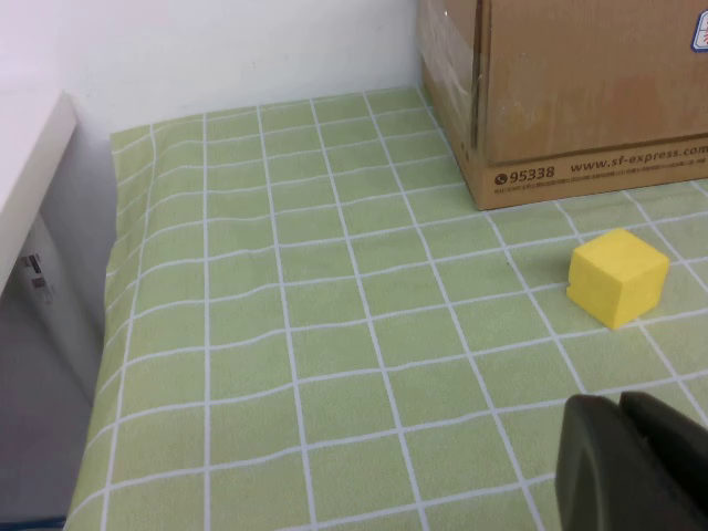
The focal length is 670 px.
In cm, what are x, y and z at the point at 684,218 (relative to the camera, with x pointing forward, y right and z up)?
(44.5, 22.1, 3.7)

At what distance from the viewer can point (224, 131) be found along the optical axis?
23.64 inches

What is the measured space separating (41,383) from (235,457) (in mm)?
631

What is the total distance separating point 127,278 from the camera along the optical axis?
468mm

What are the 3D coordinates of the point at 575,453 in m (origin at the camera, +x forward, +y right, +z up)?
(0.104, 0.035, -0.028)

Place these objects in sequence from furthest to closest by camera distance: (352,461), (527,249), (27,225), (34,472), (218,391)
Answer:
(34,472) → (27,225) → (527,249) → (218,391) → (352,461)

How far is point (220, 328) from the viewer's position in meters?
0.407

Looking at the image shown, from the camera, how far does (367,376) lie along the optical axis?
36.6cm

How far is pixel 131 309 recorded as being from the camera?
433mm

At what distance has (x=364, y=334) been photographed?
0.390m

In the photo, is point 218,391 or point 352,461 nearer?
point 352,461

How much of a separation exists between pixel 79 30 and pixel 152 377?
36.2 cm

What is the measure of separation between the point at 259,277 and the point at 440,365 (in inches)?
5.49

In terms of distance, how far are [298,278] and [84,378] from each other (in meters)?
0.456

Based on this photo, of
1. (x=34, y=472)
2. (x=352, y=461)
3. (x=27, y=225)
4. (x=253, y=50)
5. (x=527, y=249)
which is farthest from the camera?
(x=34, y=472)

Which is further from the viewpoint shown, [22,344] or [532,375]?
[22,344]

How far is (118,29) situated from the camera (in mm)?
589

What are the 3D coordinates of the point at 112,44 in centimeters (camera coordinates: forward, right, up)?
(59.7, -21.1, 20.4)

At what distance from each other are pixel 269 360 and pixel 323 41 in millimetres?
349

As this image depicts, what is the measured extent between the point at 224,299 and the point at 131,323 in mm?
59

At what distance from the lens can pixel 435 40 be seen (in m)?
0.512

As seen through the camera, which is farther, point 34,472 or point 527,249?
point 34,472

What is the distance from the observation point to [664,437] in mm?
94
